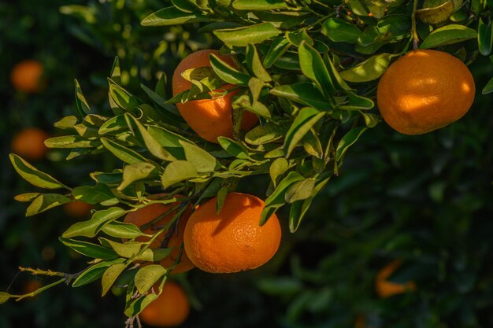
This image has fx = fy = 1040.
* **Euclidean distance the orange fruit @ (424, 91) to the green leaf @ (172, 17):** 20.1 cm
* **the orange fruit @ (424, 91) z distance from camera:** 73.1 cm
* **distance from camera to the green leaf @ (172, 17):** 79.2 cm
